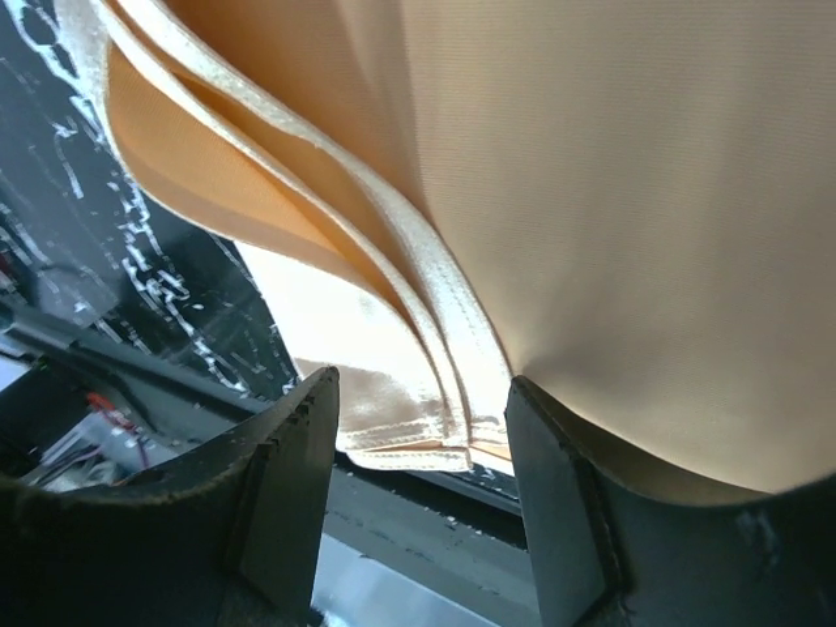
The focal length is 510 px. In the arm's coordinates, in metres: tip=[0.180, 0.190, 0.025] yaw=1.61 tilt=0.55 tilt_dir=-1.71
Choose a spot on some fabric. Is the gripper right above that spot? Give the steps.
Fabric: pixel (570, 195)
Spot straight below the gripper: (435, 362)
Gap right in the image ~ 0.028 m
Gap up in the image ~ 0.063 m
Image right, in the arm's axes = (cos(yaw), sin(yaw)) = (cos(1.61), sin(1.61)) = (-0.039, 0.999)
Image up, in the arm's axes = (-sin(yaw), cos(yaw)) = (-0.999, -0.039)
Move = gap right * image right + gap up * image up = 0.028 * (-0.039, 0.999) + 0.063 * (-0.999, -0.039) = (-0.064, 0.026) m
Target = tip + move = (0.180, 0.190) + (-0.064, 0.026) = (0.116, 0.216) m
Length of the move = sqrt((-0.064)**2 + 0.026**2) = 0.069 m
Lined up (within 0.02 m)? 0.069 >= 0.02, so no
